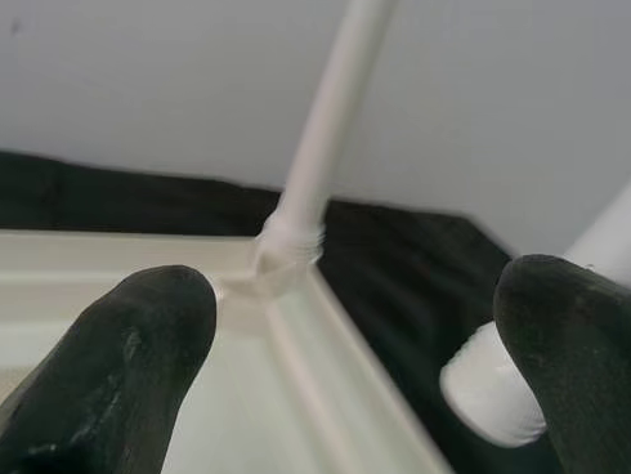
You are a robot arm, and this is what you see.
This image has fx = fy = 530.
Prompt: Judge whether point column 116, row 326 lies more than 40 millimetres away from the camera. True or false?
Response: true

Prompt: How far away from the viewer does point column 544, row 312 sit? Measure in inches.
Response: The depth is 3.4 inches.

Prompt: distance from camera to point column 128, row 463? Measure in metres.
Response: Approximately 0.064 metres.

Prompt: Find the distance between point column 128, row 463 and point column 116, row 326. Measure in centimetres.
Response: 1.7 centimetres or so.

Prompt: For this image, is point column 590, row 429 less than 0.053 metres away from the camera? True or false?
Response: false

